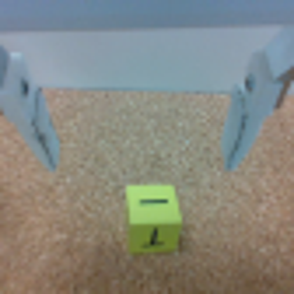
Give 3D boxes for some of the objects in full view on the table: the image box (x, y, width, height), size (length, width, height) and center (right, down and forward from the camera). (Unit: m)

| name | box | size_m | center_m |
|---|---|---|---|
| yellow cube | [126, 186, 56, 66] | [0.036, 0.032, 0.035] | [0.003, 0.052, 0.261] |

